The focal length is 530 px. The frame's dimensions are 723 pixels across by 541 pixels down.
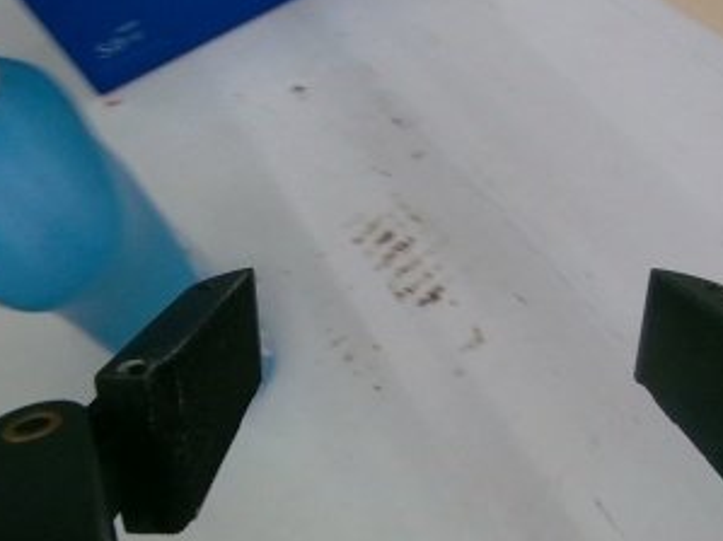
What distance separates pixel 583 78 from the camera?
32.8cm

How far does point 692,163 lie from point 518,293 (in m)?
0.132

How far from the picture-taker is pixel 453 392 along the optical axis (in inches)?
10.06

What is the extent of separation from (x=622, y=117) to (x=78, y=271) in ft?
0.994

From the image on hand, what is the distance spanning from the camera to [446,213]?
0.301 metres

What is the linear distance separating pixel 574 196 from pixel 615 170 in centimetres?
3.1

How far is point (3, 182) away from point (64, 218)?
0.015m

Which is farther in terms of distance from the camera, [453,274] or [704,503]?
[453,274]

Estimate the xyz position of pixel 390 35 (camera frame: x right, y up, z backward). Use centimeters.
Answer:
(2.1, 16.9, -37.4)

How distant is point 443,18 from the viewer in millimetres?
373

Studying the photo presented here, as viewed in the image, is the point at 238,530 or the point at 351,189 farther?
the point at 351,189

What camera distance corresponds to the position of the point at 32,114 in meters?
0.140

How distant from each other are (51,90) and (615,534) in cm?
26.1

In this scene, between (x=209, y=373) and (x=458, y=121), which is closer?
(x=209, y=373)

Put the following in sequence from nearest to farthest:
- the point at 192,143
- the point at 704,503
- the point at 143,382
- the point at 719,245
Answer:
1. the point at 143,382
2. the point at 704,503
3. the point at 719,245
4. the point at 192,143

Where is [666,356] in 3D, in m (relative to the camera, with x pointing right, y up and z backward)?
(0.055, -0.016, -0.091)

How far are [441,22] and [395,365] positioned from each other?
0.826 feet

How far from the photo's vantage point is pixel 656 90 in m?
0.316

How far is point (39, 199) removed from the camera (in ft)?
0.451

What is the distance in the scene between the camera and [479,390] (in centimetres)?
25.4

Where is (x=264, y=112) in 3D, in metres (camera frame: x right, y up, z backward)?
(-0.064, 0.107, -0.358)

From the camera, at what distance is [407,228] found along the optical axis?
0.301 meters

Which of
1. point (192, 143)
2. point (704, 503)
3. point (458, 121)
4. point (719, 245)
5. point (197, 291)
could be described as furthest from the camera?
point (192, 143)
